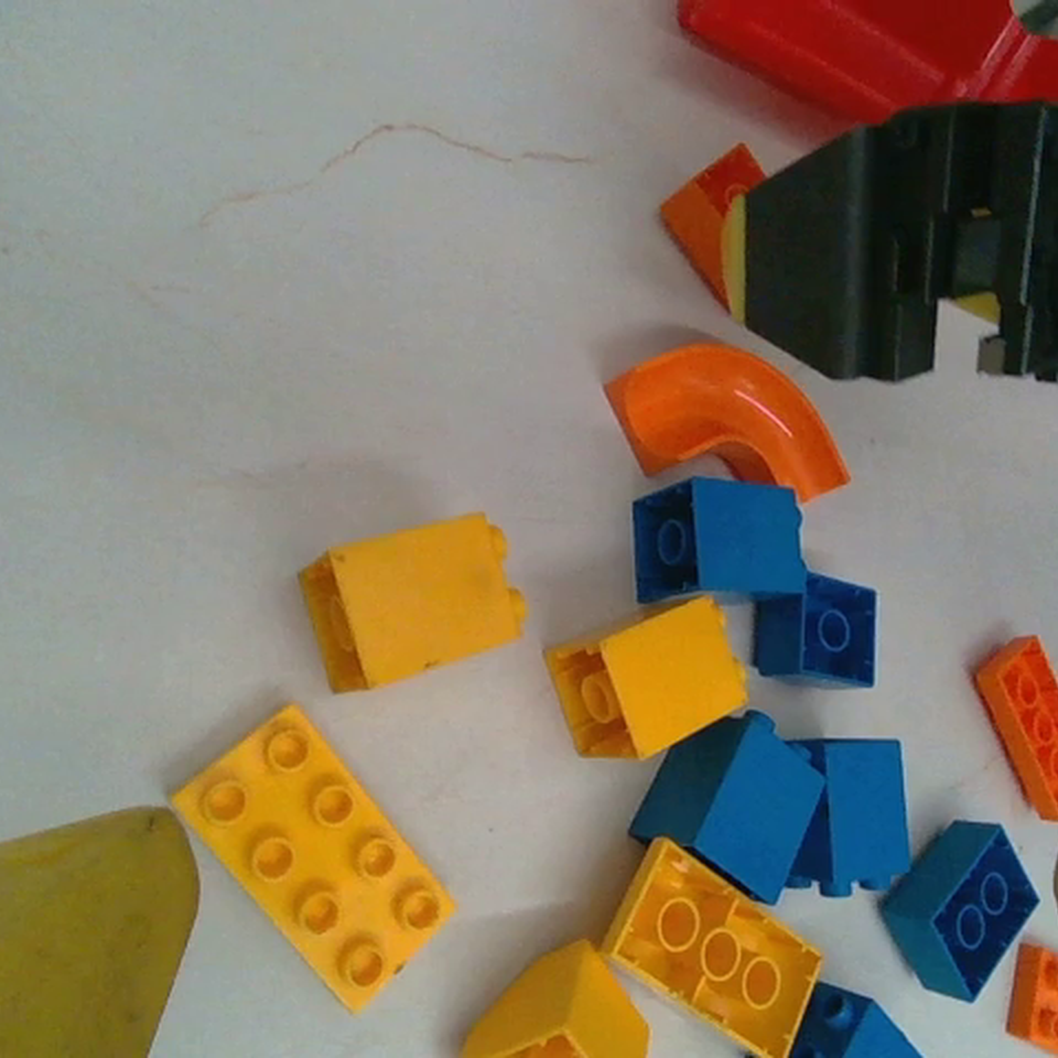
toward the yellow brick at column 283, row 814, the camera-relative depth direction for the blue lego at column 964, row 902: closer
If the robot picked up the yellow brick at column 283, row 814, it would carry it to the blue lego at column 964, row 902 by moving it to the right in the frame.
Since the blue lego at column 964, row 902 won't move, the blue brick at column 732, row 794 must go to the right in the image to meet it.
